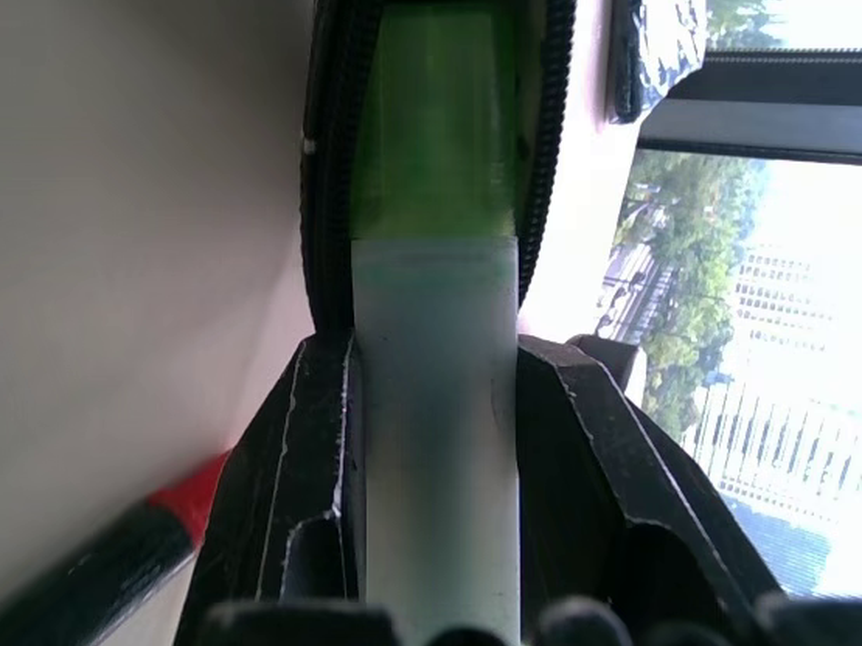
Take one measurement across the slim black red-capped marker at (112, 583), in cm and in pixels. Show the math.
Physical size ≈ 1.5 cm
Edge pixels: (83, 545), (132, 609)
Size in the image = √((132 − 83)² + (609 − 545)²) = 81 px
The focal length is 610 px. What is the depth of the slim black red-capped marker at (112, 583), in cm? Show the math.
Depth = focal length × physical size / size in the image = 610 × 1.5 / 81 = 11.3 cm
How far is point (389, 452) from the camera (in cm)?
8.6
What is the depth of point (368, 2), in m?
0.08
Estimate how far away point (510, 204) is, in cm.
8.6
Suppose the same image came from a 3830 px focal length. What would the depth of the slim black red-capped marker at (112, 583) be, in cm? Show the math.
Depth = focal length × physical size / size in the image = 3830 × 1.5 / 81 = 70.9 cm
